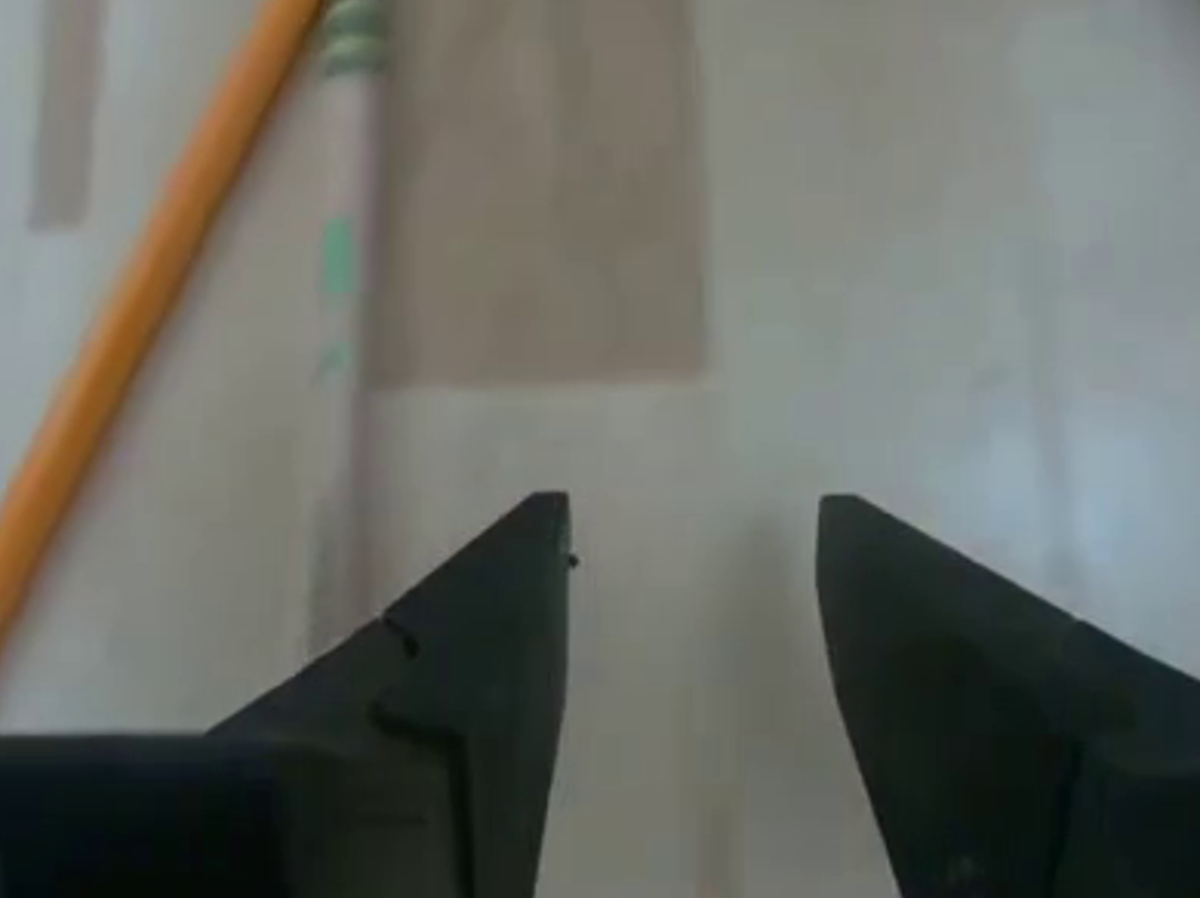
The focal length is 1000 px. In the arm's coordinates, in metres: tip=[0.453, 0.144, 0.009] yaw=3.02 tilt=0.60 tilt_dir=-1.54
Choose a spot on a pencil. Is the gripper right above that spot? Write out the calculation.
Pencil: pixel (155, 290)
Where the gripper would land: (692, 541)
Error right in the picture ≈ -0.075 m
Error up in the picture ≈ 0.034 m
Picture right, in the arm's axes = (cos(yaw), sin(yaw)) = (cos(3.02), sin(3.02)) = (-0.993, 0.121)
Picture up, in the arm's axes = (-sin(yaw), cos(yaw)) = (-0.121, -0.993)
Move = error right · picture right + error up · picture up = -0.075 · (-0.993, 0.121) + 0.034 · (-0.121, -0.993) = (0.070, -0.043) m
Goal = tip + move = (0.453, 0.144) + (0.070, -0.043) = (0.523, 0.101) m
Length of the move = √(0.070² + (-0.043)²) = 0.082 m
Lined up (within 0.02 m)? 0.082 ≥ 0.02, so no
